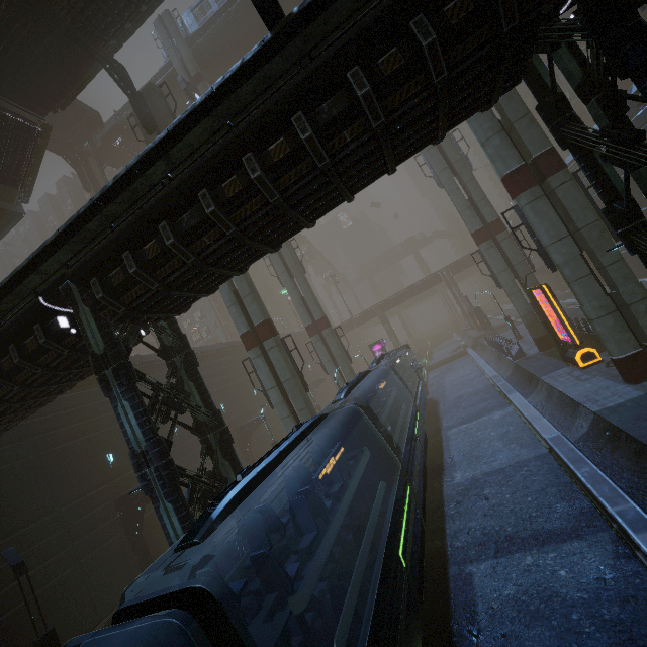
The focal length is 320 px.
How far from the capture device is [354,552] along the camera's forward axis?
9.09 m

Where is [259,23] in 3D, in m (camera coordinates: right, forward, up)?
(-6.75, 34.00, 31.50)

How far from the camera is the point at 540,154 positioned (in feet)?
45.1

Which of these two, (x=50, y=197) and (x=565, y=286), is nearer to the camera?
(x=565, y=286)

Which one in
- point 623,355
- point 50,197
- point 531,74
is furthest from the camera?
point 50,197

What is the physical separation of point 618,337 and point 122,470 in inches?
1084

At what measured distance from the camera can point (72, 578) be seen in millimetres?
16109

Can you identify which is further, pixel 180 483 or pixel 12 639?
pixel 12 639

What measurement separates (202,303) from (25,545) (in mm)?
43319

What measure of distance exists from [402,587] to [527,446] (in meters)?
10.7

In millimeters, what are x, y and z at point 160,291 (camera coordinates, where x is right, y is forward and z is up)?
(-4503, 8922, 878)

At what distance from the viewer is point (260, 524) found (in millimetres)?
6934

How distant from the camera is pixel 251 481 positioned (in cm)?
631

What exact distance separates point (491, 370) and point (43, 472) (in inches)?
1222

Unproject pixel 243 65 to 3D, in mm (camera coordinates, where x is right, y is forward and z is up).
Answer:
(-1520, 6117, 4884)

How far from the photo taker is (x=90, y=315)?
368 inches

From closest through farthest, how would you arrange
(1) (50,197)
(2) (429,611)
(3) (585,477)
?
(2) (429,611) < (3) (585,477) < (1) (50,197)

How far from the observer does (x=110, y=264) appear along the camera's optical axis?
8.61 meters

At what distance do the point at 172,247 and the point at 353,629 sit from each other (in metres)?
8.90

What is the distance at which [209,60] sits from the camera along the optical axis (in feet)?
115

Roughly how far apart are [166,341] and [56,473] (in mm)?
13178

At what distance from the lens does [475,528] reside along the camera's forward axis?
11391 mm

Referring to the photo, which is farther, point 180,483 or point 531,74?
point 180,483
